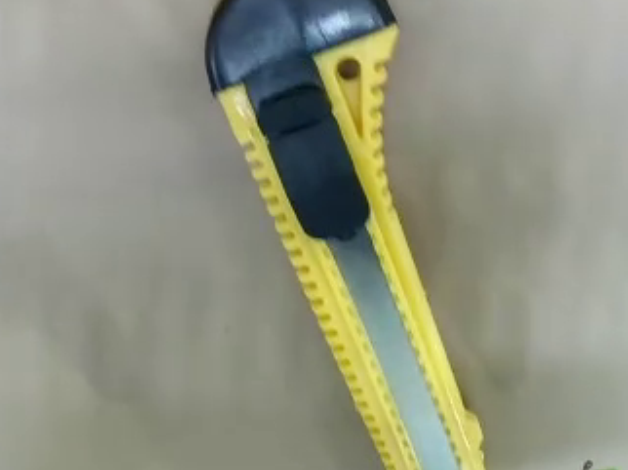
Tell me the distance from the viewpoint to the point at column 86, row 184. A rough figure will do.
6 inches

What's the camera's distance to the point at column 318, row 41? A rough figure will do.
5 inches

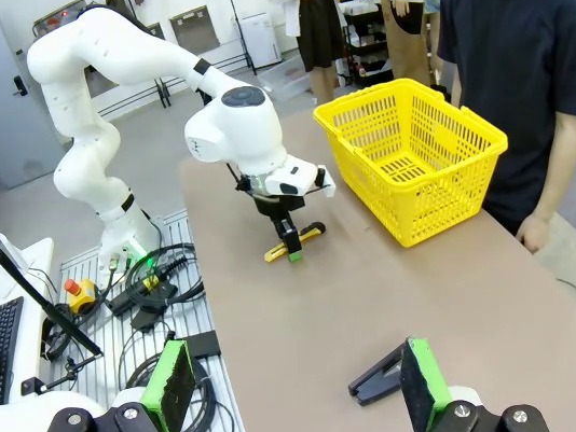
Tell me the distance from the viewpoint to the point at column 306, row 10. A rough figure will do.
85 inches

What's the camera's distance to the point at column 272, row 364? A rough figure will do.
24 inches

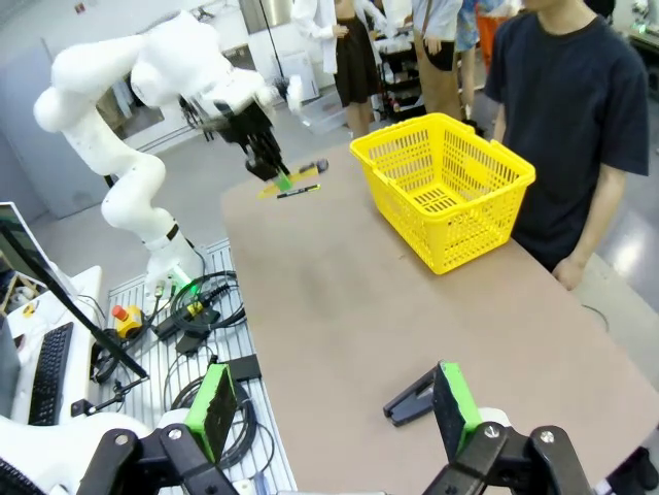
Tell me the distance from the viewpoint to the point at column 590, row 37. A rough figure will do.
20 inches

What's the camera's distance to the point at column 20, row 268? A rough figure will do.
39 inches

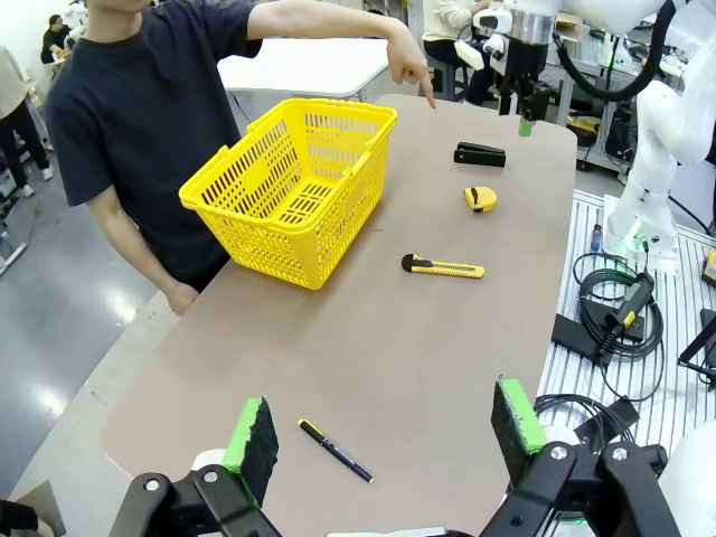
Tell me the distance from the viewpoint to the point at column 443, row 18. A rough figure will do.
90 inches

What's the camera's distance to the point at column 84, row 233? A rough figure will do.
92 inches

